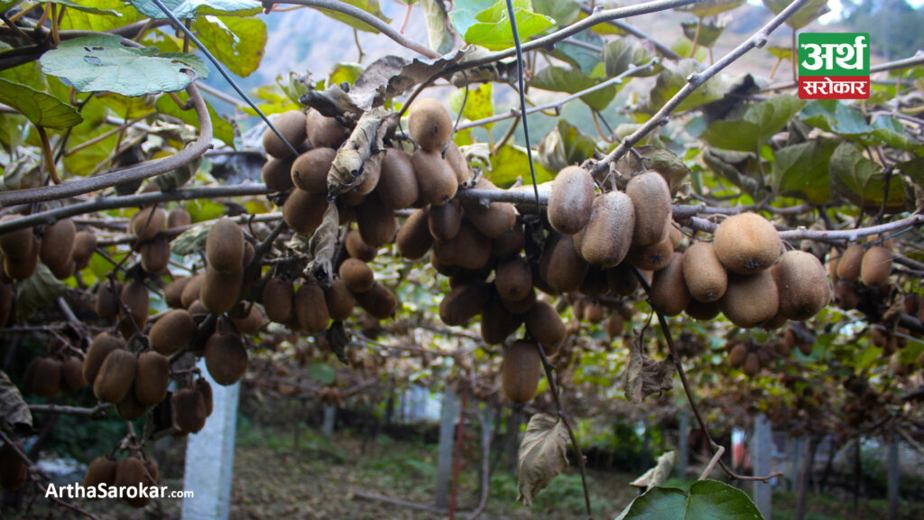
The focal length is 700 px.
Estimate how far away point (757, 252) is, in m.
0.565
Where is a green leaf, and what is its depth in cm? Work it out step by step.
Pixel: (120, 66)
Edges: (39, 60), (207, 75)
Size in pixels = √((207 - 39)² + (75 - 60)²) = 169 px
True size ≈ 13.9 cm
Distance = focal length × true size / size in pixels = 700 × 13.9 / 169 = 57.6 cm
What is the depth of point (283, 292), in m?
0.778
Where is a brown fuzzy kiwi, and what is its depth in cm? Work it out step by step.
Pixel: (607, 230)
Edges: (595, 263), (621, 191)
Size in pixels = √((621 - 595)² + (263 - 191)²) = 77 px
True size ≈ 6.1 cm
Distance = focal length × true size / size in pixels = 700 × 6.1 / 77 = 55.5 cm
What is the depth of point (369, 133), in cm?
57.4
